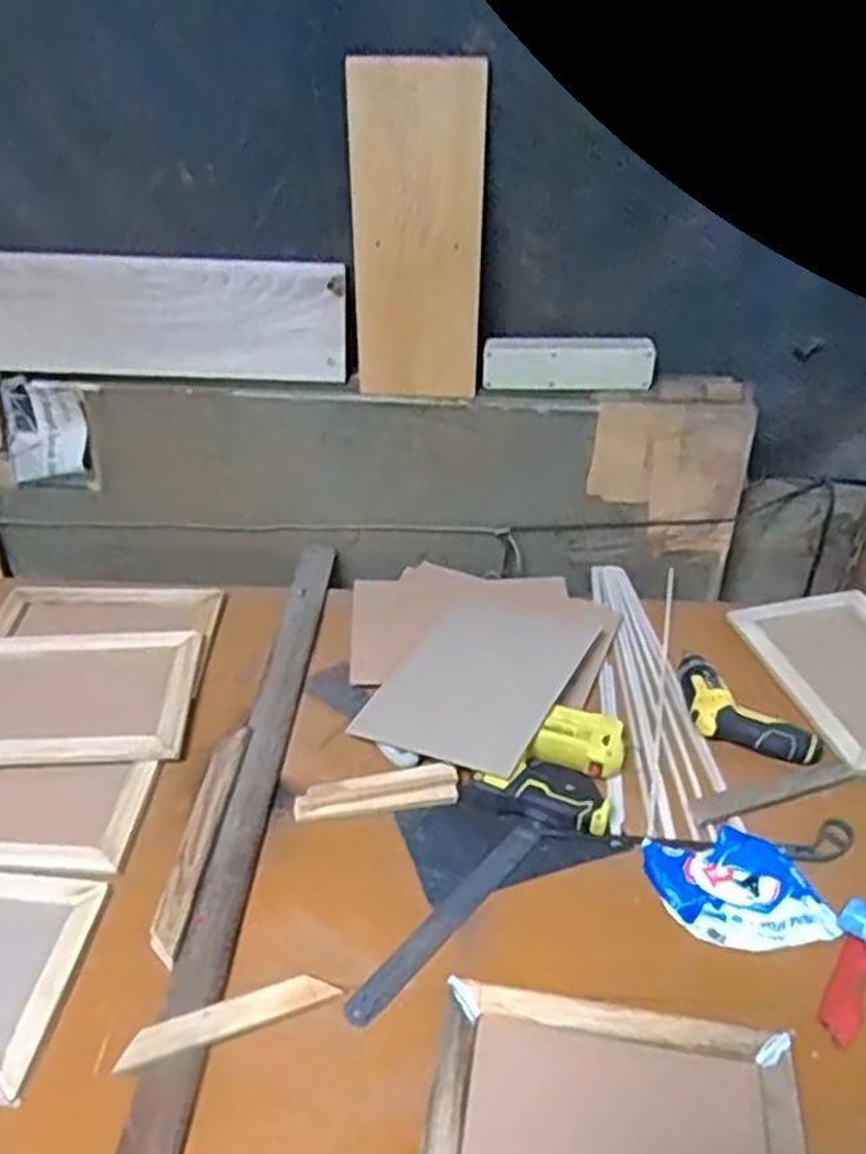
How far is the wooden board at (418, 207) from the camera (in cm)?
105.2
